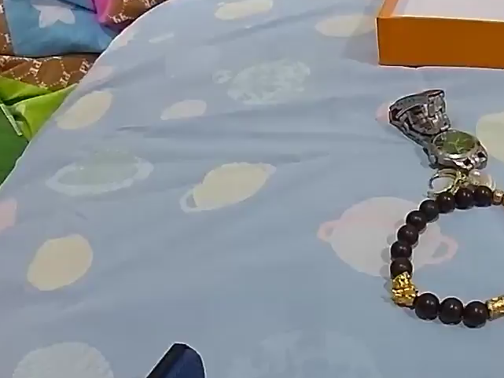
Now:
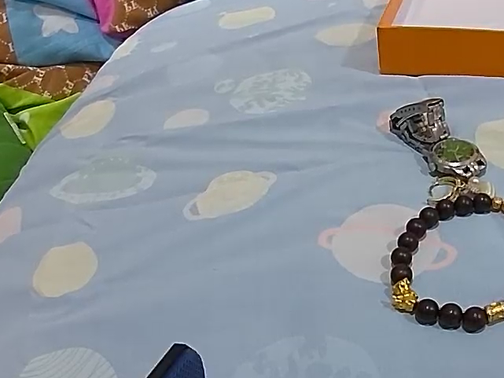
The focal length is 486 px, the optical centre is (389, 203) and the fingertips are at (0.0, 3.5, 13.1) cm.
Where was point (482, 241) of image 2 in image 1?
[483, 235]
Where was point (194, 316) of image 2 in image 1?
[191, 311]
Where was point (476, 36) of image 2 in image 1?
[477, 27]
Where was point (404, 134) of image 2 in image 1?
[404, 125]
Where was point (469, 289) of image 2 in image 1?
[469, 283]
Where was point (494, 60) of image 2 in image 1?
[495, 52]
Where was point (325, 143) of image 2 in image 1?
[324, 134]
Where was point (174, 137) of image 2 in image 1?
[172, 128]
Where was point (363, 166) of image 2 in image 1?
[363, 158]
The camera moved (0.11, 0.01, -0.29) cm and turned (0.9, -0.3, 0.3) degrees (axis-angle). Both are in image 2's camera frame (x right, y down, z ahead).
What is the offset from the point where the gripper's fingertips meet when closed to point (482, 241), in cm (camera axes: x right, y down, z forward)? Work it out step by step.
Match in image 1: (483, 235)
Lens distortion: small
Without the rotation = (483, 235) rotated by (-0.9, 0.3, -0.3) degrees = (486, 242)
Shift in x = 486 − 482 = 4 px, too small to triangulate
Depth ≈ 18.6 cm
Right of the camera = (x − centre x) × depth / focal length = (482 − 389) × 18.6 / 486 = 3.6 cm
Down from the camera = (y − centre y) × depth / focal length = (241 − 203) × 18.6 / 486 = 1.5 cm
Offset = (right, down, depth) − fingertips = (3.6, 1.5, 18.6) − (0.0, 3.5, 13.1) = (3.6, -2.0, 5.5) cm
If I closed now, would that point be between the fingertips? no
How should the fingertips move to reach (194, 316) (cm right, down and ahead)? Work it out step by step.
Match in image 1: (191, 311)
Lens distortion: too large to triangulate
Depth ≈ 16.6 cm
Right of the camera ≈ -7.2 cm
Down from the camera ≈ 4.2 cm
Offset = (right, down, depth) − fingertips = (-7.2, 4.2, 16.6) − (0.0, 3.5, 13.1) = (-7.2, 0.7, 3.5) cm
If I closed now, would that point be between the fingertips? no
